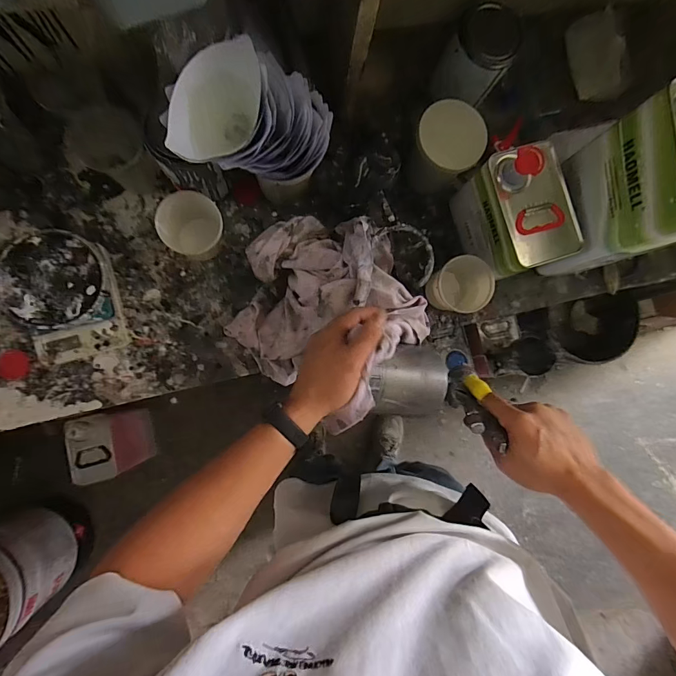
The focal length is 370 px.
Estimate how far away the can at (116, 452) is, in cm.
106.8
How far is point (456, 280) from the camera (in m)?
0.599
